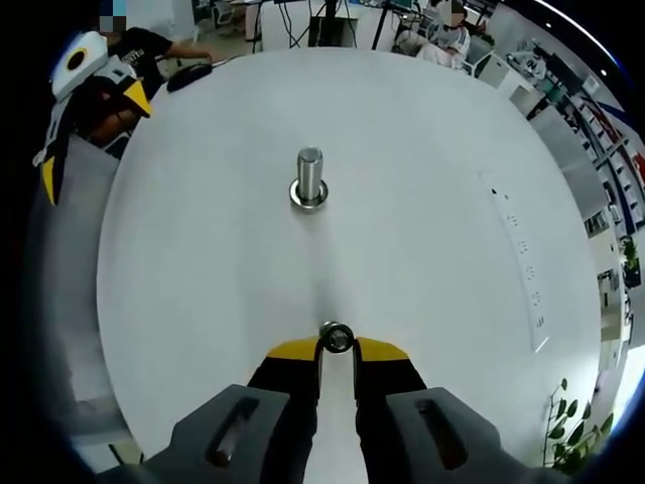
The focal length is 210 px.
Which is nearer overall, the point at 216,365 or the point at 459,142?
the point at 216,365

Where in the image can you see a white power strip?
(519, 253)

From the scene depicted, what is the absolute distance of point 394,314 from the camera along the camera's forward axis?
0.580 feet

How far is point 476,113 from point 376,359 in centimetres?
52.1

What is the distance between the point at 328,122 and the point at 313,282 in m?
0.203

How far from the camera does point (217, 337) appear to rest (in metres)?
0.155

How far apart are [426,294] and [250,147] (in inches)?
9.82

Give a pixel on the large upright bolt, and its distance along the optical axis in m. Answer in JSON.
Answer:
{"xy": [309, 180], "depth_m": 0.162}

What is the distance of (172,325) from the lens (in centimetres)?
15.1

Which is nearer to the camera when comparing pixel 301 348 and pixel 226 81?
pixel 301 348

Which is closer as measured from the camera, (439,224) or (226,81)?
(439,224)

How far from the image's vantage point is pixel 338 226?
0.198 meters

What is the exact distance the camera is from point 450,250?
20.3 centimetres

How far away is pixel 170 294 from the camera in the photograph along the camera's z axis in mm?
160

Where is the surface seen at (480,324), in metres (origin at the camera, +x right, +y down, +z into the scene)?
(0.163, 0.085, 0.180)

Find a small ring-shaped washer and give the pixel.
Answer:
(335,336)

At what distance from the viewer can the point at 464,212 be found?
0.222 m

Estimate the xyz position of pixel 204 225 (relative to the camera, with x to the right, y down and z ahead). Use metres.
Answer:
(-0.125, -0.020, 0.185)

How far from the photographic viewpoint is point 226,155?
215 mm

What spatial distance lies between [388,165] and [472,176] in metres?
0.137
